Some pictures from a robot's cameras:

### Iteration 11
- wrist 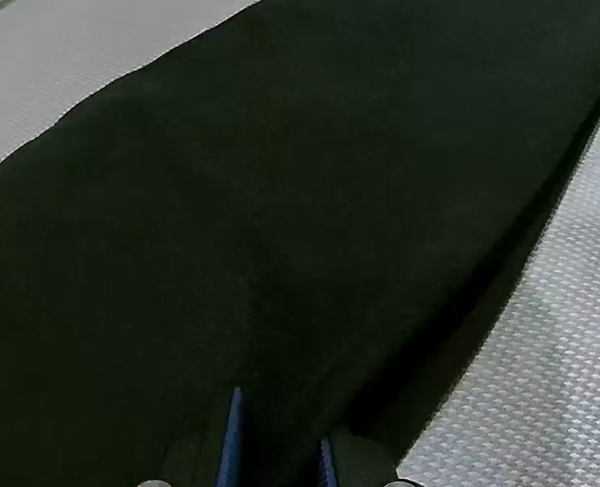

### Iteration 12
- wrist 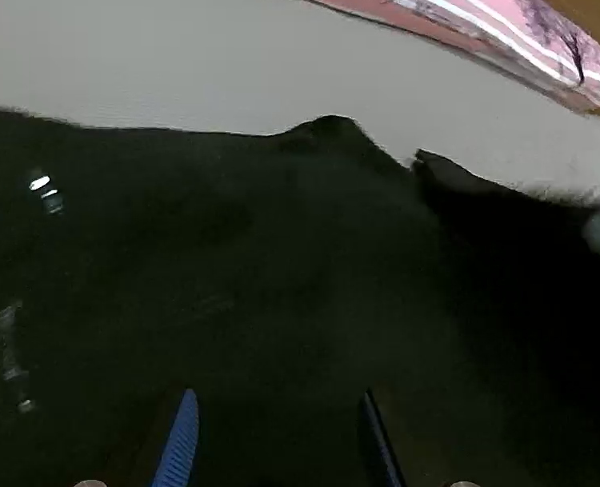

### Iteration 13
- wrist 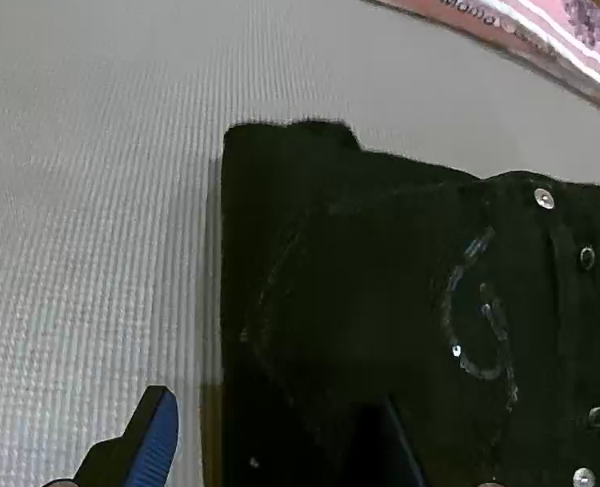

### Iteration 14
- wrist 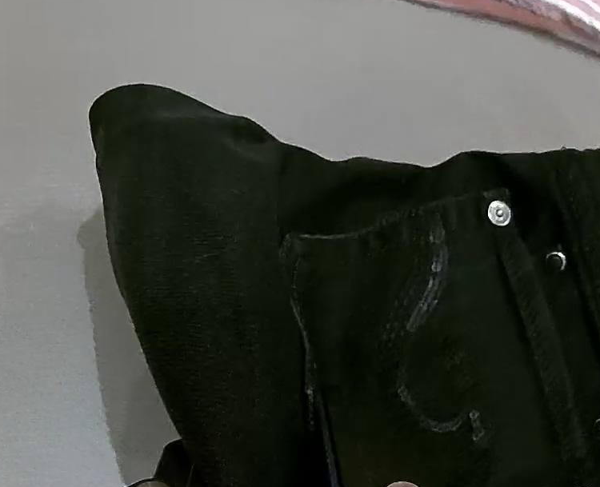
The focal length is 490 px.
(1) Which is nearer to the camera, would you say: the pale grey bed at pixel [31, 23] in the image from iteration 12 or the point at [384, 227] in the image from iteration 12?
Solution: the point at [384, 227] in the image from iteration 12
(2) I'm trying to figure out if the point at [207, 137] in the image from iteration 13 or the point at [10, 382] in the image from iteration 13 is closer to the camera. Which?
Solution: the point at [10, 382] in the image from iteration 13
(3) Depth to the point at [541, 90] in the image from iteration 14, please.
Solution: 38.8 cm
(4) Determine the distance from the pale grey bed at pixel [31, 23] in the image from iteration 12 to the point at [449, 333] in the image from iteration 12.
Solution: 32.8 cm
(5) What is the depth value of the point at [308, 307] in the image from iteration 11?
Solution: 13.8 cm
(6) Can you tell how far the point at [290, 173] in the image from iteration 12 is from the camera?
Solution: 23.5 cm
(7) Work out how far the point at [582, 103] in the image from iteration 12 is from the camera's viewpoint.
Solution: 62.2 cm
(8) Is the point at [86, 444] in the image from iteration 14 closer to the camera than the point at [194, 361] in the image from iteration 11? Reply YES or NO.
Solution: NO
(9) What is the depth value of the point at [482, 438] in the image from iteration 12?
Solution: 20.6 cm
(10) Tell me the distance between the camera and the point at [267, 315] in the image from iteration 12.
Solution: 19.7 cm
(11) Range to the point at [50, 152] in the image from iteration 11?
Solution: 19.5 cm
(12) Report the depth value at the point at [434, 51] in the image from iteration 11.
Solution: 21.6 cm
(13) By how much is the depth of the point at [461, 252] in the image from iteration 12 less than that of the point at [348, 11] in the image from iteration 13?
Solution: 13.6 cm
